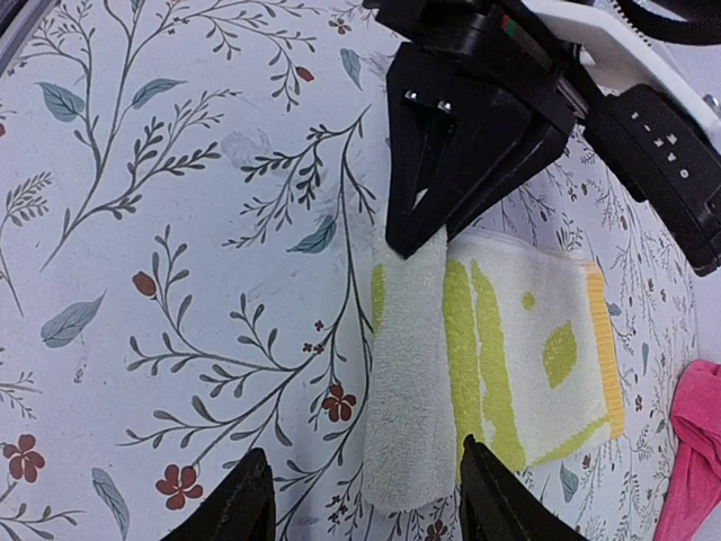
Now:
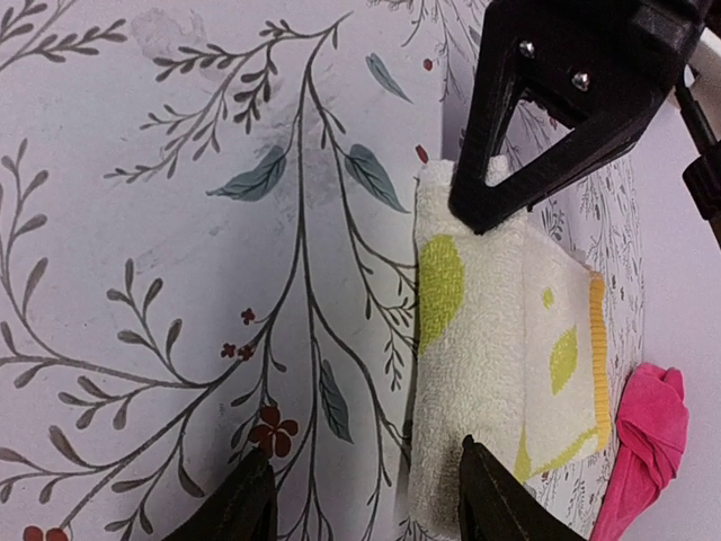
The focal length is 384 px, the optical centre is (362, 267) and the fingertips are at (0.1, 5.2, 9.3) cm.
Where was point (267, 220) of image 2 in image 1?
[327, 264]
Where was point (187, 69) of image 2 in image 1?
[263, 171]
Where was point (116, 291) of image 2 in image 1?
[235, 312]
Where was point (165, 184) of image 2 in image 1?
[260, 247]
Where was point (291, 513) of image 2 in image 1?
[352, 465]
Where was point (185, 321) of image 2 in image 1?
[279, 329]
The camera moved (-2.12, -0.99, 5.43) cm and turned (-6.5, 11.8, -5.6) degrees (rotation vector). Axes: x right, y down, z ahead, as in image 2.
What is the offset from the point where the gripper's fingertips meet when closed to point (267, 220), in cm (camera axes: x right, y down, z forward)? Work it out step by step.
Same point in image 1: (327, 264)
Lens distortion: too large to triangulate
Depth by eye ≈ 10.4 cm
Right of the camera = (x − centre x) × depth / focal length = (267 − 362) × 10.4 / 384 = -2.6 cm
Down from the camera = (y − centre y) × depth / focal length = (220 − 267) × 10.4 / 384 = -1.3 cm
Offset = (right, down, depth) − fingertips = (-2.6, -1.3, 10.4) − (0.1, 5.2, 9.3) = (-2.7, -6.5, 1.1) cm
Would closing now pinch that exact spot? no
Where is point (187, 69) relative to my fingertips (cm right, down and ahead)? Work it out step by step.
Same point in image 1: (263, 171)
Lens distortion: too large to triangulate
Depth by eye ≈ 9.0 cm
Right of the camera ≈ -4.9 cm
Down from the camera ≈ -5.6 cm
Offset = (right, down, depth) − fingertips = (-4.9, -5.6, 9.0) − (0.1, 5.2, 9.3) = (-5.0, -10.8, -0.3) cm
Would closing now pinch that exact spot? no
